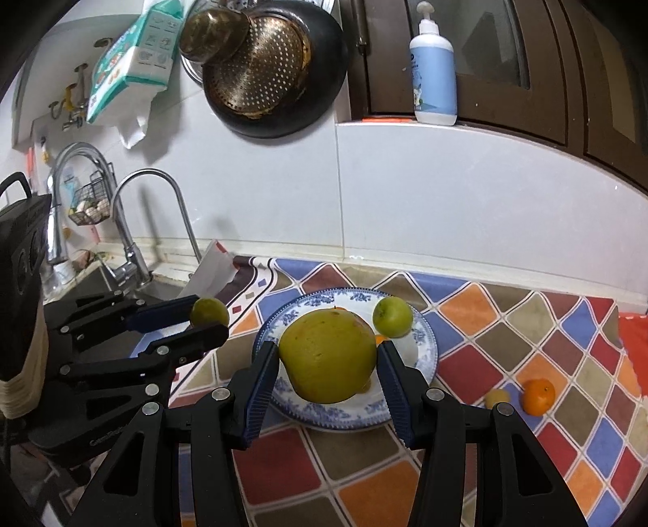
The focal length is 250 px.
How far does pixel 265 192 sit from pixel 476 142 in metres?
0.32

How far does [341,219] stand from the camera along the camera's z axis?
361 millimetres

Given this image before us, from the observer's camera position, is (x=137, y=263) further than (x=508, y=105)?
Yes

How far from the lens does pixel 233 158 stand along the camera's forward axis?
1.169ft

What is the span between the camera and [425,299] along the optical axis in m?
0.34

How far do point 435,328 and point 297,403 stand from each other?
199 mm

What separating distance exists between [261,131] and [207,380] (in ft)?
1.10

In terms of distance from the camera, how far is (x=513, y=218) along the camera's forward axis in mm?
267

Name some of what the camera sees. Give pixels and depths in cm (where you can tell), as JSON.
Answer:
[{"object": "colourful diamond-patterned cloth", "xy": [506, 333], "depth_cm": 27.7}, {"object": "soap bottle", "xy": [435, 69]}, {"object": "strainer", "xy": [271, 69], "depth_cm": 22.0}, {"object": "large yellow-green pomelo", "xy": [329, 357], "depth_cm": 10.1}, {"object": "plate", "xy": [425, 345], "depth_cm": 27.1}, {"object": "small yellow fruit", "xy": [496, 398], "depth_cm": 18.7}]

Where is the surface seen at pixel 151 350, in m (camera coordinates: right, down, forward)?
(-0.095, 0.039, 0.107)

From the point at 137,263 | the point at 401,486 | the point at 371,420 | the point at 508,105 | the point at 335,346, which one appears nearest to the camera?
the point at 335,346

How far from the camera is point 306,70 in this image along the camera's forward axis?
21.5cm

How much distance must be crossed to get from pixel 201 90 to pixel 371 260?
0.41 m

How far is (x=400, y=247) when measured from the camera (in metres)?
0.36

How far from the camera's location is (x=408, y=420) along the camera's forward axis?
0.222 ft

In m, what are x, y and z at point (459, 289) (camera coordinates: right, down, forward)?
(0.185, 0.014, 0.317)

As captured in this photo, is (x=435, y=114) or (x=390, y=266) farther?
(x=390, y=266)

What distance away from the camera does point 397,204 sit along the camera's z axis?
0.32 metres
